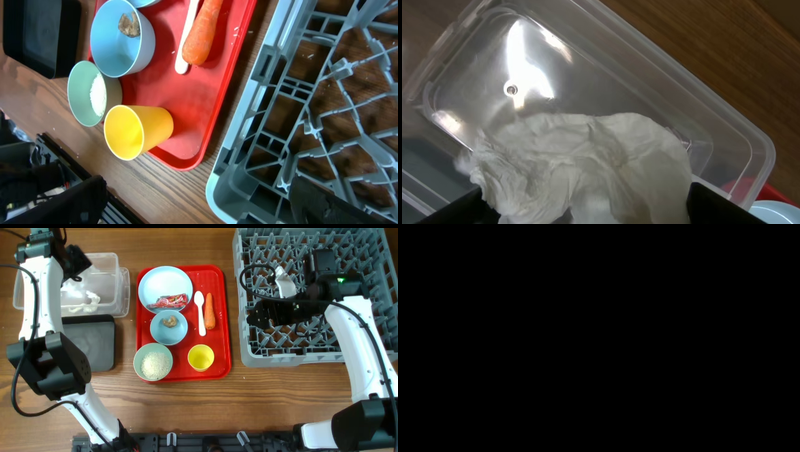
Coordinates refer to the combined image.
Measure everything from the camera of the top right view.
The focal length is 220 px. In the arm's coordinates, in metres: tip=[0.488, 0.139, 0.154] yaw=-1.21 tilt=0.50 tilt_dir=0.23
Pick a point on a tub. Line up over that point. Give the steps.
Tub: pixel (581, 54)
Going straight down, the gripper lands at: (592, 190)
Offset right in the image ≈ -0.005 m
Offset up in the image ≈ 0.112 m
Image right, in the arm's axes = (cos(yaw), sin(yaw)) = (cos(-1.21), sin(-1.21)) = (0.353, -0.936)
Image up, in the arm's axes = (-sin(yaw), cos(yaw)) = (0.936, 0.353)
Move = offset right × image right + offset up × image up = -0.005 × (0.353, -0.936) + 0.112 × (0.936, 0.353) = (0.103, 0.044) m
Target = tip + move = (0.488, 0.139) + (0.103, 0.044) = (0.591, 0.183) m
Distance to move = √(0.103² + 0.044²) = 0.112 m
Lined up before moving (within 0.02 m)? 0.112 ≥ 0.02, so no
